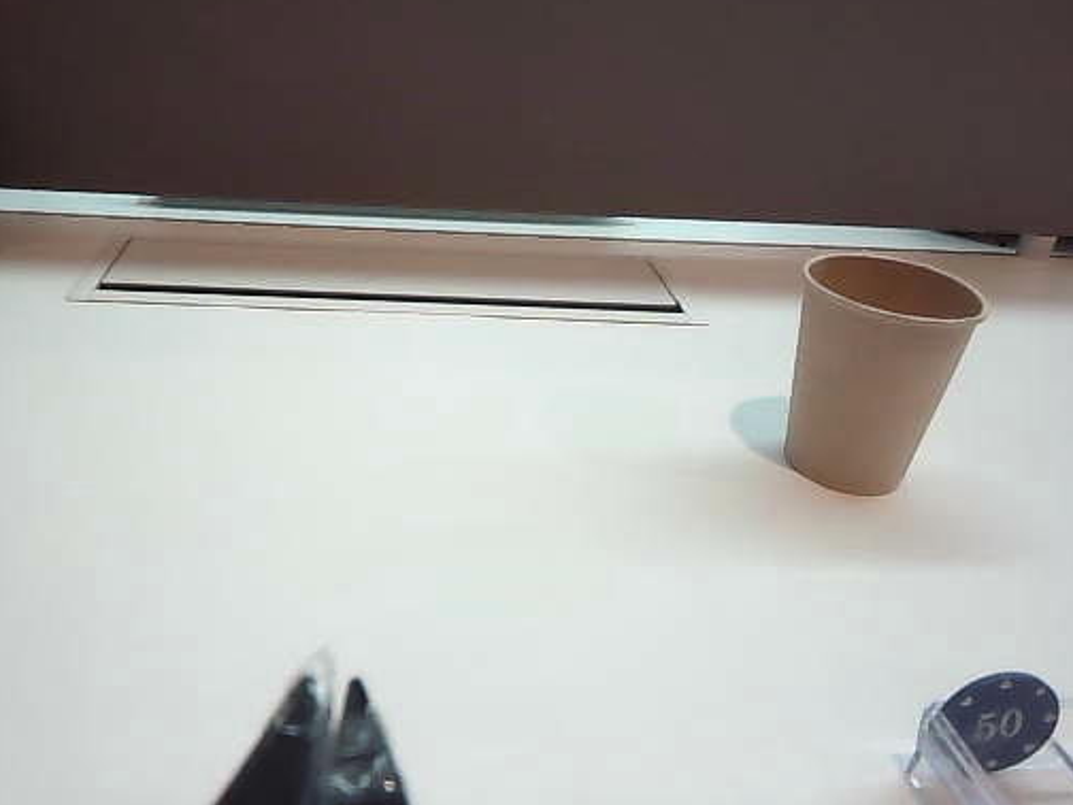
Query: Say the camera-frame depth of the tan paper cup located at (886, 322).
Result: Approx. 39.5 cm.
